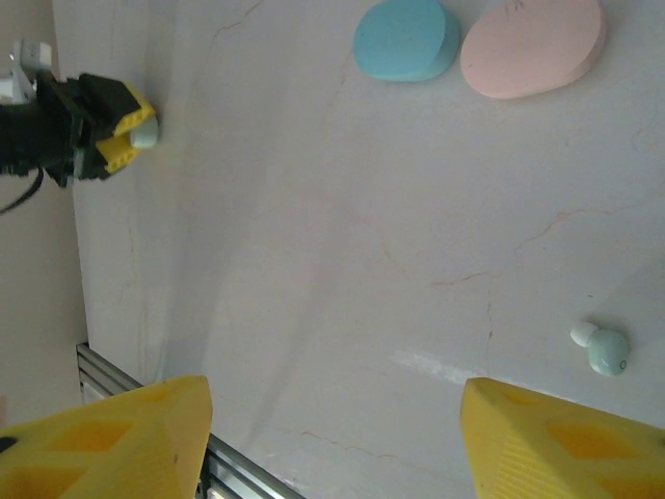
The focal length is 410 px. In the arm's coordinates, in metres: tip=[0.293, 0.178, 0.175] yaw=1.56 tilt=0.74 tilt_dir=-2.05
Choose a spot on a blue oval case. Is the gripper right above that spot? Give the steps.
Blue oval case: pixel (407, 38)
Where the gripper would land: (527, 278)
Error right in the image ≈ -0.061 m
Error up in the image ≈ 0.126 m
Image right, in the arm's axes = (cos(yaw), sin(yaw)) = (cos(1.56), sin(1.56)) = (0.011, 1.000)
Image up, in the arm's axes = (-sin(yaw), cos(yaw)) = (-1.000, 0.011)
Move = error right · image right + error up · image up = -0.061 · (0.011, 1.000) + 0.126 · (-1.000, 0.011) = (-0.127, -0.060) m
Goal = tip + move = (0.293, 0.178) + (-0.127, -0.060) = (0.166, 0.118) m
Distance to move = √((-0.127)² + (-0.060)²) = 0.140 m
Lined up (within 0.02 m)? 0.140 ≥ 0.02, so no
